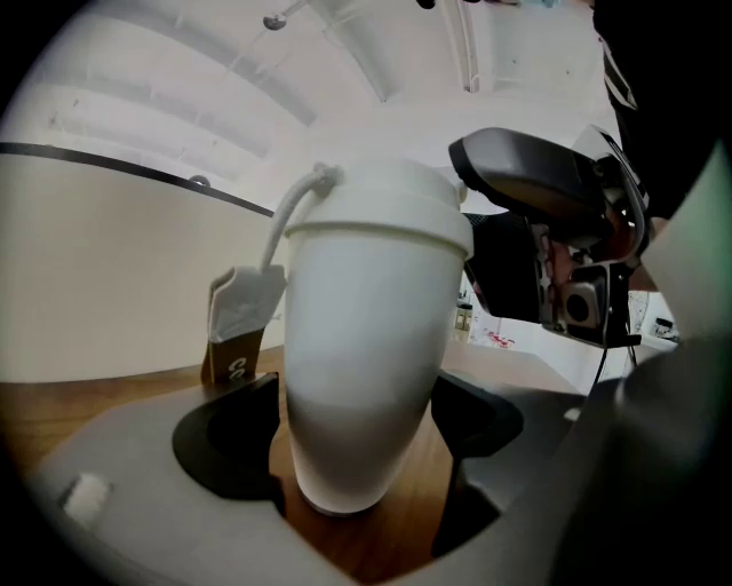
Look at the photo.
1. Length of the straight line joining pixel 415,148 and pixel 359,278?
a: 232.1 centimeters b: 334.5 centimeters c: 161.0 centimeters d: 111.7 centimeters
a: 232.1 centimeters
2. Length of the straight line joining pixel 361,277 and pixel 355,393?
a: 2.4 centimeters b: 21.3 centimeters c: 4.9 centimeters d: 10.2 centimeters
c: 4.9 centimeters
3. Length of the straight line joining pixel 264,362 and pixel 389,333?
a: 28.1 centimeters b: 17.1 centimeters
a: 28.1 centimeters
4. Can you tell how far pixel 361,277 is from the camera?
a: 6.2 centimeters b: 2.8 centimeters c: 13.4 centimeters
a: 6.2 centimeters
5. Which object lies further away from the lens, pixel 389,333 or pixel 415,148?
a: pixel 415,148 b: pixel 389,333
a: pixel 415,148
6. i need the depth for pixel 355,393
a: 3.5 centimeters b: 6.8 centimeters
b: 6.8 centimeters
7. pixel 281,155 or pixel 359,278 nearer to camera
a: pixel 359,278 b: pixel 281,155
a: pixel 359,278
